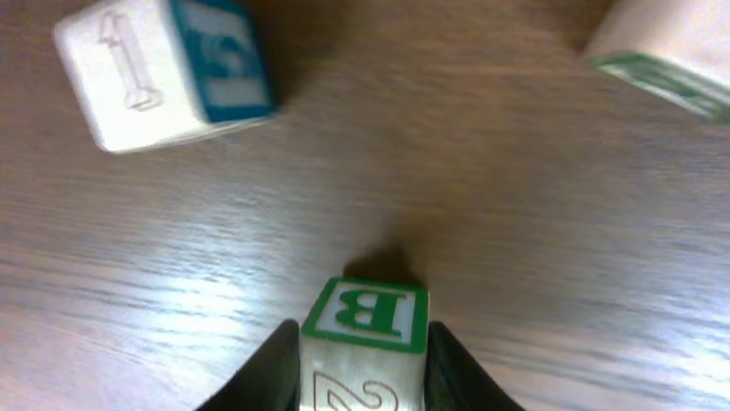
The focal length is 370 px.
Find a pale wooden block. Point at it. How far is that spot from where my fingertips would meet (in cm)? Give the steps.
Where the fingertips would meet: pixel (361, 340), depth ≈ 9.5 cm
Pale wooden block: pixel (366, 324), depth ≈ 8.6 cm
Ahead = object depth − fingertip depth = 8.6 − 9.5 = -0.9 cm
Right of the fingertips ≈ 0.1 cm
Down from the fingertips ≈ -0.7 cm
Straight-line distance = √(ahead² + right² + down²) = √((-0.9)² + 0.1² + (-0.7)²) = 1.1 cm
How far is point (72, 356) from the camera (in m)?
0.17
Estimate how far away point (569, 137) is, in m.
0.09
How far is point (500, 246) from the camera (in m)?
0.10
